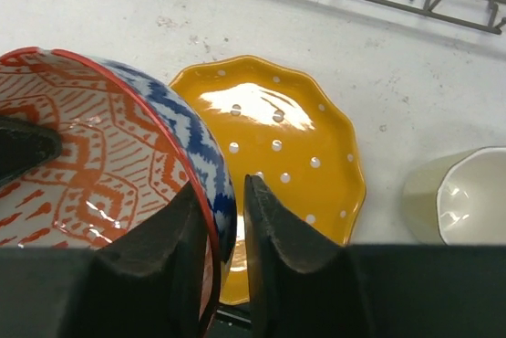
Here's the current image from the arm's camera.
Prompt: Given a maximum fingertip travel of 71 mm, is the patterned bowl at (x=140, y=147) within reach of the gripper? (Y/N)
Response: Y.

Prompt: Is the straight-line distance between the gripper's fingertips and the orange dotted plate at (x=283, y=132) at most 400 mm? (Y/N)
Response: Y.

